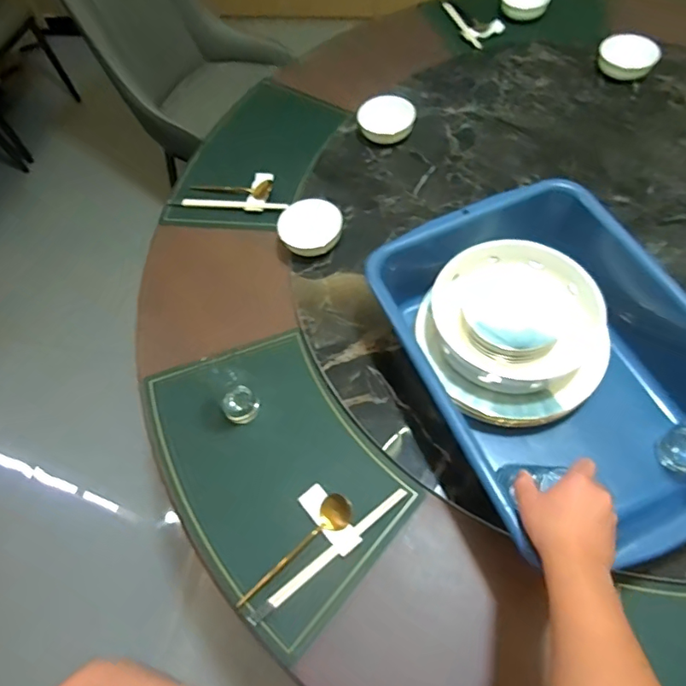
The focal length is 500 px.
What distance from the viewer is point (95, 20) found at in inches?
58.48

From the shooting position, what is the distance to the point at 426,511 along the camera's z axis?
732mm

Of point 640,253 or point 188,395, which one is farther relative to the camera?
point 188,395

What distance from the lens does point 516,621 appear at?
64.9 centimetres

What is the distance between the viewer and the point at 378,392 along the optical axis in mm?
819

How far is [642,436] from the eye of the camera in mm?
747

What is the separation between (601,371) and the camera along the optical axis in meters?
0.73

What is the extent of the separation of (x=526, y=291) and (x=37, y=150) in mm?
2399

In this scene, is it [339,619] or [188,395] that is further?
[188,395]

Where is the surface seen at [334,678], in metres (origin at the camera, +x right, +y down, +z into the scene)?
(-0.012, 0.433, 0.649)

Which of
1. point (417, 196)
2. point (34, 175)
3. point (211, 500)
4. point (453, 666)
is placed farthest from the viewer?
point (34, 175)

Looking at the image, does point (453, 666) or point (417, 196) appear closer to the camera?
point (453, 666)

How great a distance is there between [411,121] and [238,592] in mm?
945

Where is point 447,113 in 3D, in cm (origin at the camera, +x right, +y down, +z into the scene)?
(23.4, -51.2, 112.6)

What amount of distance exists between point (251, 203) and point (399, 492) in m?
0.66

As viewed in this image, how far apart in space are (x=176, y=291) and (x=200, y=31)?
49.78 inches

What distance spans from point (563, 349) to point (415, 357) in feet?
0.81

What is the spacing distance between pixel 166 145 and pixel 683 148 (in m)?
1.61

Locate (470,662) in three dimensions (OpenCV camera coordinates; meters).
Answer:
(0.163, 0.408, 0.644)

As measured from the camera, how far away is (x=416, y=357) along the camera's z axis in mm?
680

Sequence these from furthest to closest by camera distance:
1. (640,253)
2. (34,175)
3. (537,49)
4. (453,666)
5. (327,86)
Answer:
(34,175) > (327,86) > (537,49) > (640,253) > (453,666)

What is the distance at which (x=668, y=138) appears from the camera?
1032 millimetres

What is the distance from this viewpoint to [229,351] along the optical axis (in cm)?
88.4
